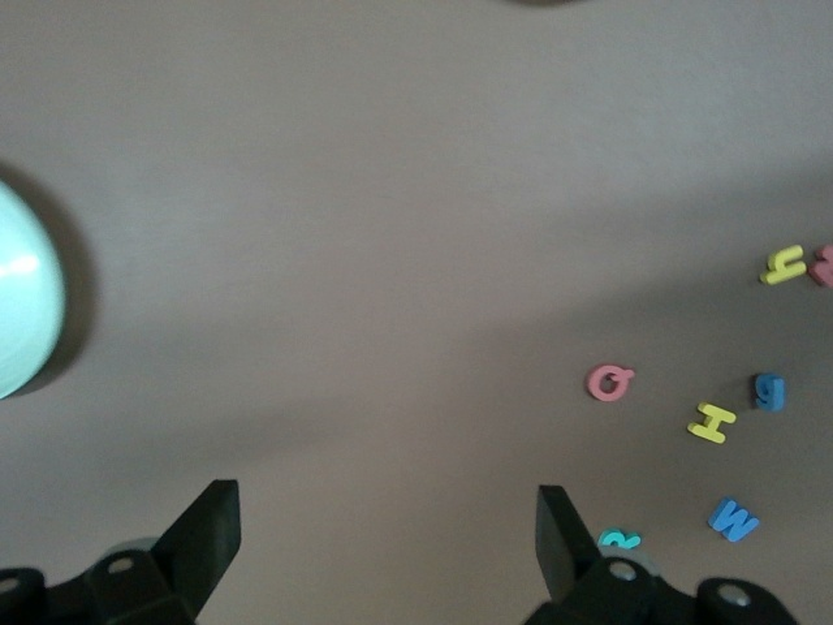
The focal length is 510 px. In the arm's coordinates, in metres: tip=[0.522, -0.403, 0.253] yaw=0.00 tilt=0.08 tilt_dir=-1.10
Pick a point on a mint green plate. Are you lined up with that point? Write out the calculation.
Mint green plate: pixel (33, 300)
Going straight down, the gripper lands at: (396, 342)
Error right in the image ≈ -0.284 m
Error up in the image ≈ 0.045 m
Image right, in the arm's axes = (cos(yaw), sin(yaw)) = (cos(0.00), sin(0.00)) = (1.000, 0.000)
Image up, in the arm's axes = (-sin(yaw), cos(yaw)) = (0.000, 1.000)
Move = error right × image right + error up × image up = -0.284 × (1.000, 0.000) + 0.045 × (0.000, 1.000) = (-0.284, 0.045) m
Target = tip + move = (0.522, -0.403) + (-0.284, 0.045) = (0.238, -0.358) m
Distance to move = √((-0.284)² + 0.045²) = 0.288 m
Lined up (within 0.02 m)? 0.288 ≥ 0.02, so no
